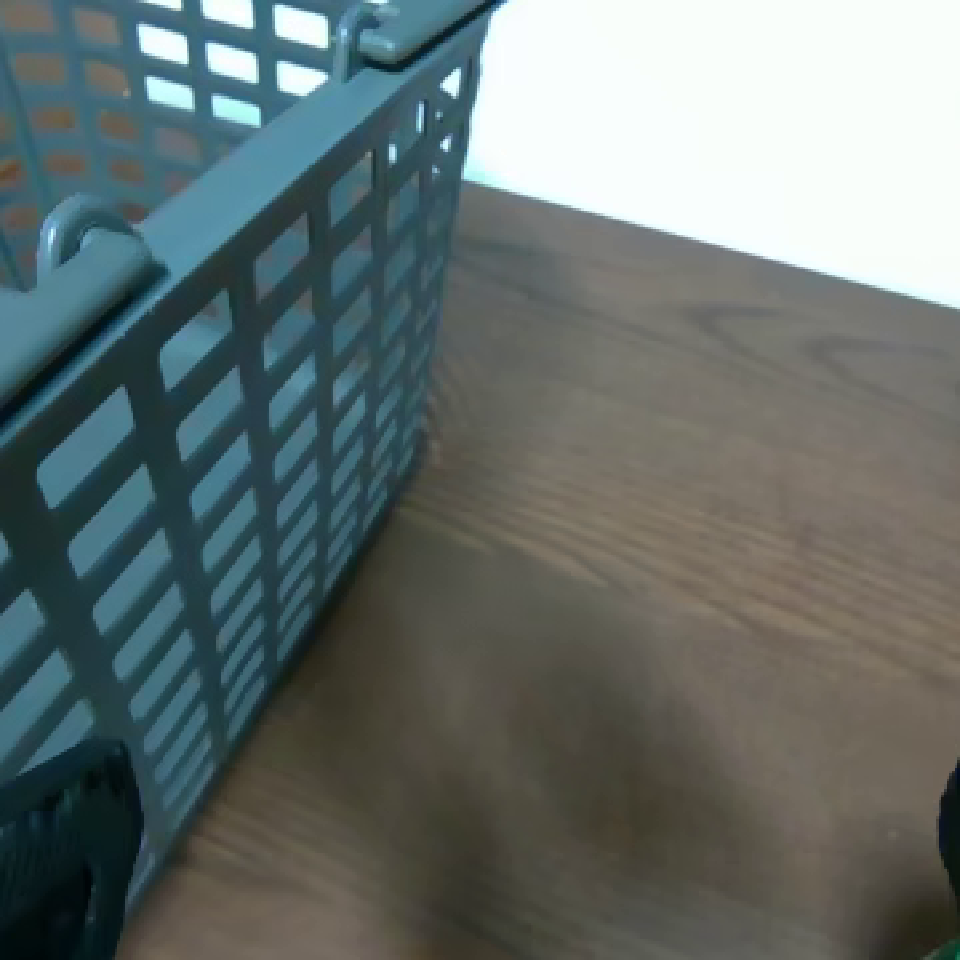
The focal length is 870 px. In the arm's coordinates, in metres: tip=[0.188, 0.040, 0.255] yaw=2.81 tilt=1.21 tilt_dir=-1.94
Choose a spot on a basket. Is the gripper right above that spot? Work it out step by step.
Basket: pixel (14, 561)
Where the gripper would land: below the image
Error right in the image ≈ -0.087 m
Error up in the image ≈ 0.052 m
Image right, in the arm's axes = (cos(yaw), sin(yaw)) = (cos(2.81), sin(2.81)) = (-0.946, 0.326)
Image up, in the arm's axes = (-sin(yaw), cos(yaw)) = (-0.326, -0.946)
Move = error right × image right + error up × image up = -0.087 × (-0.946, 0.326) + 0.052 × (-0.326, -0.946) = (0.065, -0.078) m
Goal = tip + move = (0.188, 0.040) + (0.065, -0.078) = (0.253, -0.038) m
Length of the move = √(0.065² + (-0.078)²) = 0.102 m
Lined up (within 0.02 m)? 0.102 ≥ 0.02, so no
